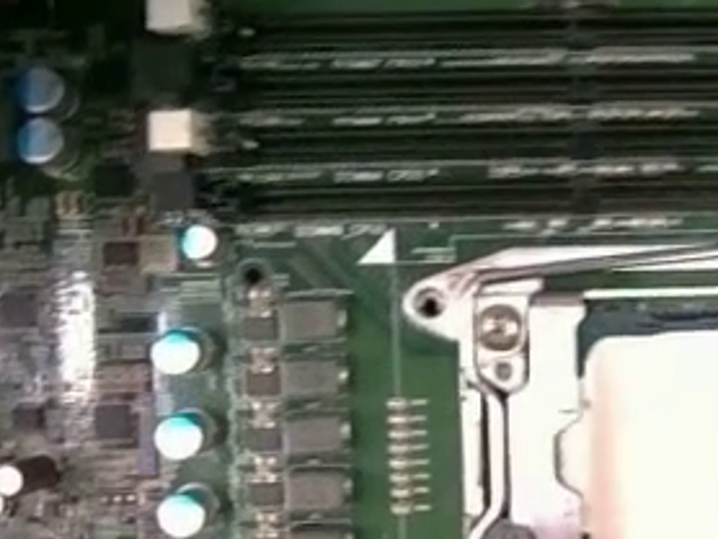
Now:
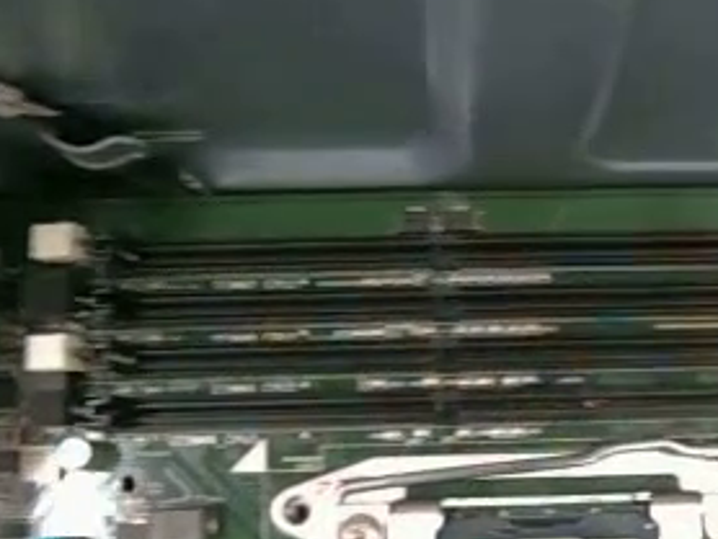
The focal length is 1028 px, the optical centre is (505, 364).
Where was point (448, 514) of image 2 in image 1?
[589, 306]
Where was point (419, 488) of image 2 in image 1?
[557, 280]
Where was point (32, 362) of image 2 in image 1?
[156, 141]
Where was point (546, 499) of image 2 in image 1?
[689, 291]
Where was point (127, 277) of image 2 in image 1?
[244, 54]
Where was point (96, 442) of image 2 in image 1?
[221, 230]
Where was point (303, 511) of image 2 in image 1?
[433, 305]
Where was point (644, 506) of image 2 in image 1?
out of view
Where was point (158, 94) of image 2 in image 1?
out of view
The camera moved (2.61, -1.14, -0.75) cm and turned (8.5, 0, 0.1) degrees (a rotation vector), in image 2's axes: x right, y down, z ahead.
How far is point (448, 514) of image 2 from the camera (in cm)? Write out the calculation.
In image 1: (589, 306)
Lens distortion: small
With the camera's turn undone = (589, 306) rotated by (-8.5, 0, -0.1) degrees = (589, 459)
Disparity in x = 589 - 448 = 141 px
Pixels from centre = 589 - 505 = 84 px
Depth = (focal length * move right - pixels from centre * move ahead) / disparity = (1028 * 2.61 - 84 * (-0.75)) / 141 = (2683.08 - (-63)) / 141 = 2746.08 / 141 = 19.5 cm
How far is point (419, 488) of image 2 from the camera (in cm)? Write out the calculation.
In image 1: (557, 280)
Lens distortion: small
With the camera's turn undone = (557, 280) rotated by (-8.5, 0, -0.1) degrees = (557, 433)
Disparity in x = 557 - 419 = 138 px
Pixels from centre = 557 - 505 = 52 px
Depth = (focal length * move right - pixels from centre * move ahead) / disparity = (1028 * 2.61 - 52 * (-0.75)) / 138 = (2683.08 - (-39)) / 138 = 2722.08 / 138 = 19.7 cm
